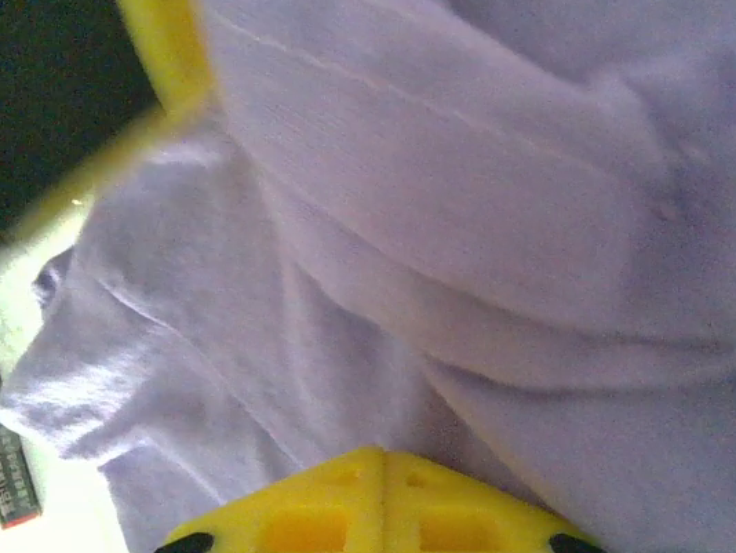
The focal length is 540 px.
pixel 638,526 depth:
7.1 centimetres.
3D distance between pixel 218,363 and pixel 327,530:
7.2 centimetres.
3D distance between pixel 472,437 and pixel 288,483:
3.0 centimetres.
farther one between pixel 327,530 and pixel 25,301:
Pixel 25,301.
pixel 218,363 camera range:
13.6 centimetres.
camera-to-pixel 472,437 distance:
8.8 centimetres.
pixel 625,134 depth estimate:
7.2 centimetres.
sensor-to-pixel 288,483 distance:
7.8 centimetres.
